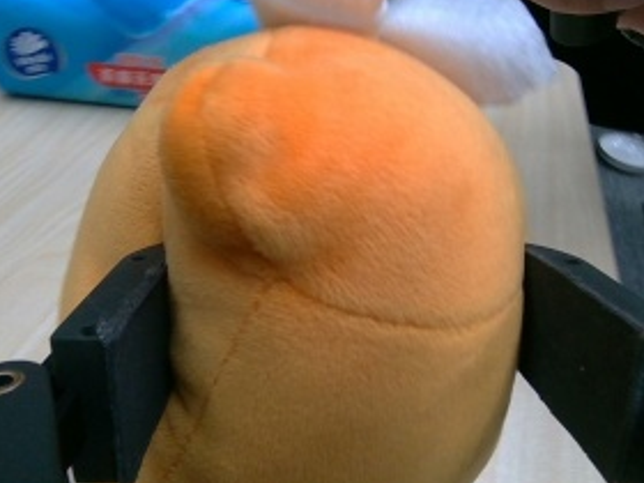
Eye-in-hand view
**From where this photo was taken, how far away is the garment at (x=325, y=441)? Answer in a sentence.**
I can't see the garment here.

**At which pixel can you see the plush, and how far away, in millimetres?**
(x=334, y=251), 62 mm

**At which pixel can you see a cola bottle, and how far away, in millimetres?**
I can't spot any cola bottle.

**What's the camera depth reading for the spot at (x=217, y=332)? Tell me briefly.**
Roughly 71 mm.

